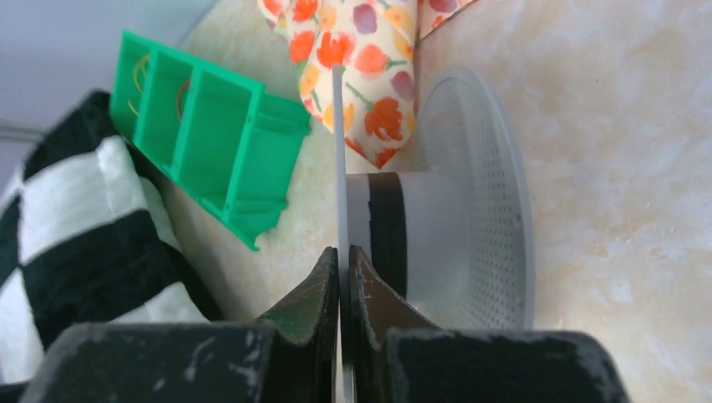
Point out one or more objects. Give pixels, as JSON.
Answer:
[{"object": "spool", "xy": [479, 218]}]

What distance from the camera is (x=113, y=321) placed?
0.38 meters

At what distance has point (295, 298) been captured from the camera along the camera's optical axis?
0.300ft

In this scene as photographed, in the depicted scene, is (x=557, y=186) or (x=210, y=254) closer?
(x=557, y=186)

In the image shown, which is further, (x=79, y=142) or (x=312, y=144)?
(x=79, y=142)

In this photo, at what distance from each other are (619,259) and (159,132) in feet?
1.78

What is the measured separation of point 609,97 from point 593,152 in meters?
0.04

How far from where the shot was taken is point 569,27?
0.813 ft

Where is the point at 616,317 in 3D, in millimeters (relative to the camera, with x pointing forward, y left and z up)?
(229, -166, -73)

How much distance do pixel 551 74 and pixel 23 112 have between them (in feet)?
3.13

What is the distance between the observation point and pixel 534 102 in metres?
0.26

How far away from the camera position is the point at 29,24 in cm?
53.8

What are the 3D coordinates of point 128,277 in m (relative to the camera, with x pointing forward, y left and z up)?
(0.423, 0.267, -0.086)

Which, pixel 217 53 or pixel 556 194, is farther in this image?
pixel 217 53

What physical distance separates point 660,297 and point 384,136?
208mm

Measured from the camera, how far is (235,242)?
483mm

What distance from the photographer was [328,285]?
10.3 centimetres

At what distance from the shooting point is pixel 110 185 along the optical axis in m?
0.51
